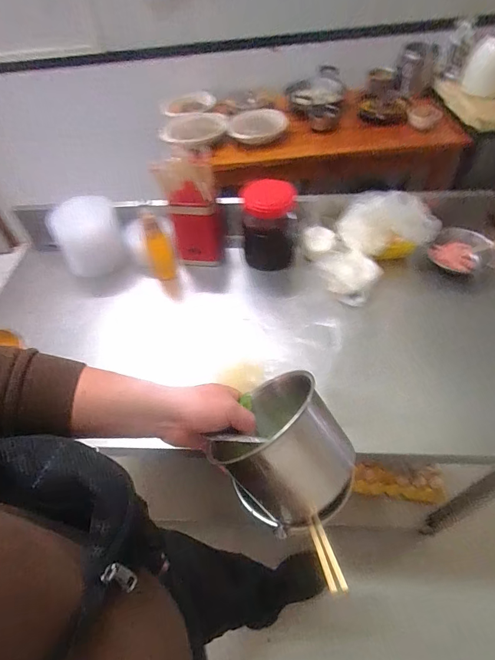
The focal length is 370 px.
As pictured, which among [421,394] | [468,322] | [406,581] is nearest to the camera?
[421,394]

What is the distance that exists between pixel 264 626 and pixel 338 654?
222 millimetres

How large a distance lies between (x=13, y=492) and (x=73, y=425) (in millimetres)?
79

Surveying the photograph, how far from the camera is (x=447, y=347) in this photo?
803mm

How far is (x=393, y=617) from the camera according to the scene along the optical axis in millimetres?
1099

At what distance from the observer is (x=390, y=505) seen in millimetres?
1193

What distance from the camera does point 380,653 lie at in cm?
106.2

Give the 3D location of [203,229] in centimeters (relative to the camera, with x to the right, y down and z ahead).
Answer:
(-10.1, -23.1, 85.9)

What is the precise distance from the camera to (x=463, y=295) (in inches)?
33.78

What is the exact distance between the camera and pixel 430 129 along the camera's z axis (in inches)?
60.50

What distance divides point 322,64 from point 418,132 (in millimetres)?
720

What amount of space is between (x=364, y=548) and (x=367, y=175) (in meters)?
1.50

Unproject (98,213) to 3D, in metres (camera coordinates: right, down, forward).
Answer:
(-0.369, -0.287, 0.924)

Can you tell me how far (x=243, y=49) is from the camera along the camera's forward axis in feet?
5.95

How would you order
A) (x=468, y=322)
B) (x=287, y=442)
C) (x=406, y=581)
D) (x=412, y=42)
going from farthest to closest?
(x=412, y=42)
(x=406, y=581)
(x=468, y=322)
(x=287, y=442)

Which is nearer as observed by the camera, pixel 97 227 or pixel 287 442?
pixel 287 442

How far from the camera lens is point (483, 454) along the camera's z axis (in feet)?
2.08

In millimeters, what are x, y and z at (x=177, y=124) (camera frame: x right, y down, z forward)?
(-296, -866, 1573)

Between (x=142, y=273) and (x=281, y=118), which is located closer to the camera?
(x=142, y=273)

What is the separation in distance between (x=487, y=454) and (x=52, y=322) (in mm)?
922

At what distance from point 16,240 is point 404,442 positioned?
91.38 inches

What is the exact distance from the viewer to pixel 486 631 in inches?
39.89
